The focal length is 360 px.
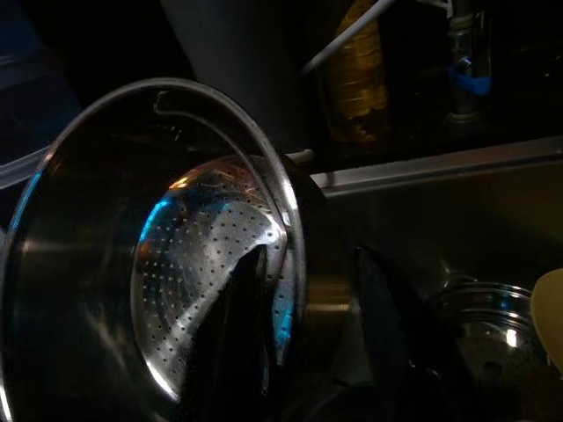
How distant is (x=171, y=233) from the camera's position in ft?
0.648

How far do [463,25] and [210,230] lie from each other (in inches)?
13.14

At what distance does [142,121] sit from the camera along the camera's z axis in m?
0.152

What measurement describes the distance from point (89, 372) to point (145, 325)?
33 millimetres

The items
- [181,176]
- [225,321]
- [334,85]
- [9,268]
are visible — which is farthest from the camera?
[334,85]

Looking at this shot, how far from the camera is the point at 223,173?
186 millimetres

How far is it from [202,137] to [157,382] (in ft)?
0.407

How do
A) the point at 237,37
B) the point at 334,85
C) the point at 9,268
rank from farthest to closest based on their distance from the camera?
the point at 334,85, the point at 237,37, the point at 9,268

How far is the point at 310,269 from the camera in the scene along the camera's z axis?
0.301ft

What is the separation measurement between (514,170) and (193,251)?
34.3 cm

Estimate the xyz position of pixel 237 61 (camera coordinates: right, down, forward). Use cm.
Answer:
(-4.2, -14.7, 36.8)

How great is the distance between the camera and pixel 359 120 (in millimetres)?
444

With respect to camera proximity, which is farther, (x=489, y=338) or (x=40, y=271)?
(x=489, y=338)

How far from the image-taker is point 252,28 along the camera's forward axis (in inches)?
14.03

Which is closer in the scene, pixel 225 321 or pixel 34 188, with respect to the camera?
pixel 225 321

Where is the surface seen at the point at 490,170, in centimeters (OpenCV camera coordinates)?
(22.5, -3.4, 36.9)

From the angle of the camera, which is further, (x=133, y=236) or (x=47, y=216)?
(x=133, y=236)

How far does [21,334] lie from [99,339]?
3.6 centimetres

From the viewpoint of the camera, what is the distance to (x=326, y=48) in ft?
1.257

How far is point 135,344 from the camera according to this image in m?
0.188

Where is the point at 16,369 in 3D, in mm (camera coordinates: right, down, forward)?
(-111, 71, 149)

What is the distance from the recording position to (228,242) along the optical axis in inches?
7.23
